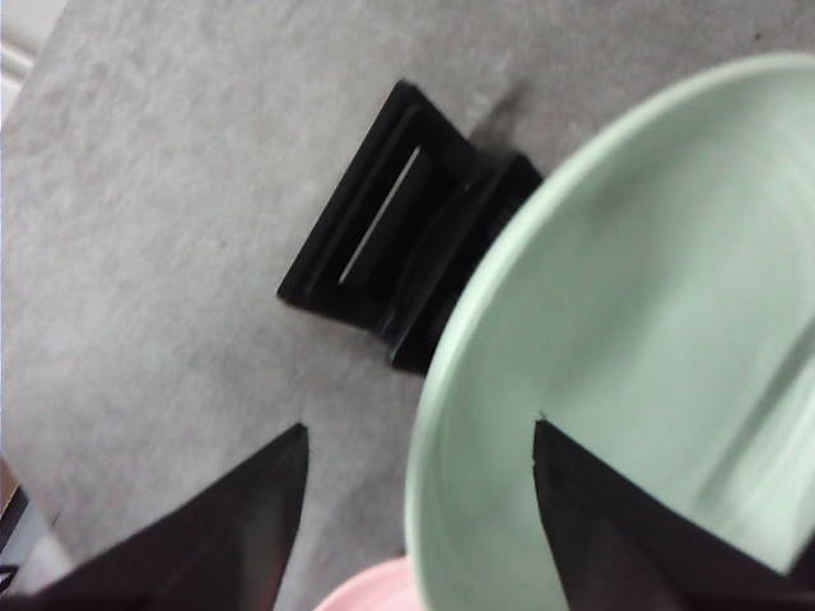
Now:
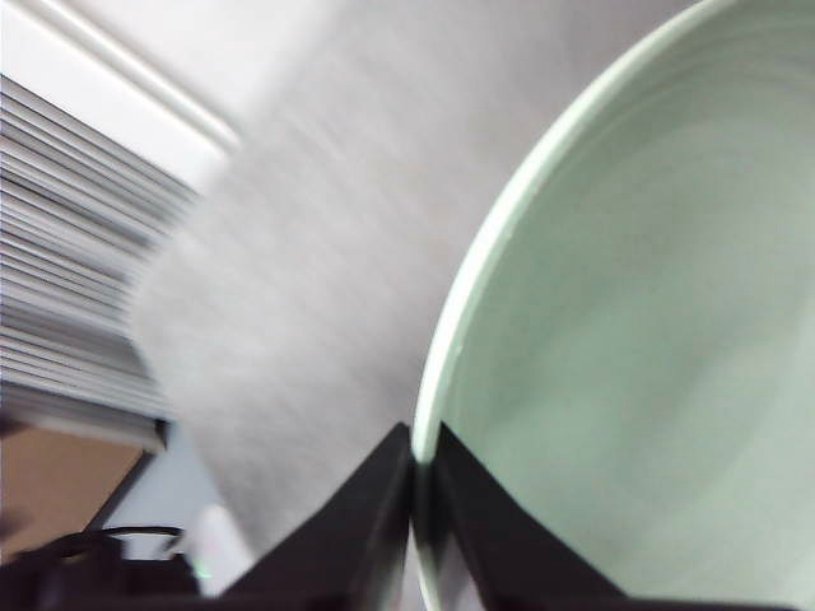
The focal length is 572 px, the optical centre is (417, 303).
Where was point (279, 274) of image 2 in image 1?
[87, 243]
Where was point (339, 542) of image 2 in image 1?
on the gripper
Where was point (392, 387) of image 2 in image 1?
[234, 372]
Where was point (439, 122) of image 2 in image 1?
[260, 31]
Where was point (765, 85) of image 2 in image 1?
out of view
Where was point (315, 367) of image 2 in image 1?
[141, 356]
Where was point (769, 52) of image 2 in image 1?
out of view
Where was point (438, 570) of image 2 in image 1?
on the gripper
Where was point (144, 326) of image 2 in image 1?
out of view
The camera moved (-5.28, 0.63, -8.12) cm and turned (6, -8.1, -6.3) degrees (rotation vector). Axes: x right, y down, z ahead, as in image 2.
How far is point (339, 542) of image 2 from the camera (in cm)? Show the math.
Match in image 1: it moves with the camera, so can't triangulate
Depth ≈ 7.7 cm
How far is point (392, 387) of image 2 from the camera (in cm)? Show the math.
Match in image 1: (234, 372)
Lens distortion: small
Without the rotation = (234, 372) rotated by (-6, 8.1, 6.3) degrees = (308, 414)
Parallax in x = 308 − 392 = -84 px
Pixels from centre = 308 − 417 = -109 px
Depth = (focal length × move right − pixels from centre × move ahead) ÷ parallax = (572 × (-5.28) − (-109) × (-8.12)) ÷ (-84) = (-3020.16 − 885.08) ÷ (-84) = -3905.24 ÷ (-84) = 46.5 cm
